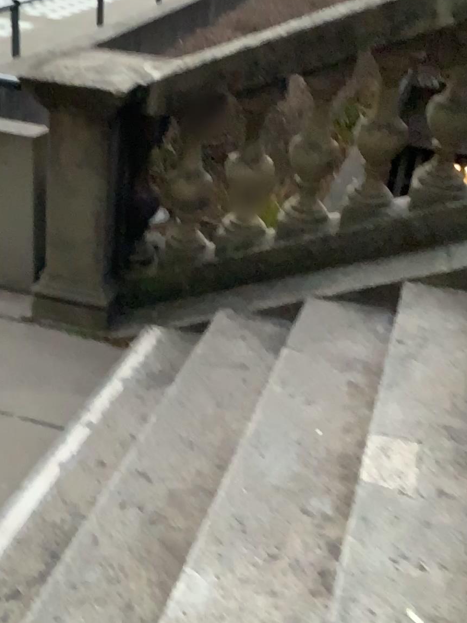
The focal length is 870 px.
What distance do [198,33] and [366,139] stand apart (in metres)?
0.83

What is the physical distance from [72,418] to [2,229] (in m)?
1.19

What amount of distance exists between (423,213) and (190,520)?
65.7 inches

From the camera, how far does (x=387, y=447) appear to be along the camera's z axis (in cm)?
239

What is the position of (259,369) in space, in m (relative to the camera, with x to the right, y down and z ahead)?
(0.10, 0.21, 3.22)

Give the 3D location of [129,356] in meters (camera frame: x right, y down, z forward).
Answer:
(-0.43, 0.18, 3.57)

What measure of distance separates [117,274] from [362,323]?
46.8 inches

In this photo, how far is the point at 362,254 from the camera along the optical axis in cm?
360

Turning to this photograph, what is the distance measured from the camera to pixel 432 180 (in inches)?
136

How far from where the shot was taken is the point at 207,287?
3.84 meters

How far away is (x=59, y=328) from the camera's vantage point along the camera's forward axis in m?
3.90

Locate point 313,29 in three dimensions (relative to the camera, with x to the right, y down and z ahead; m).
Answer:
(0.30, -1.06, 3.25)

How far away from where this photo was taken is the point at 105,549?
7.69ft

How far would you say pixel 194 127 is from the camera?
143 inches

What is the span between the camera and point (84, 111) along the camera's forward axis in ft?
11.4

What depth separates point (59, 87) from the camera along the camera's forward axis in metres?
3.48

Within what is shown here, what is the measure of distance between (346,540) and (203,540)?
1.20 ft

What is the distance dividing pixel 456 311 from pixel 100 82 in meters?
1.65
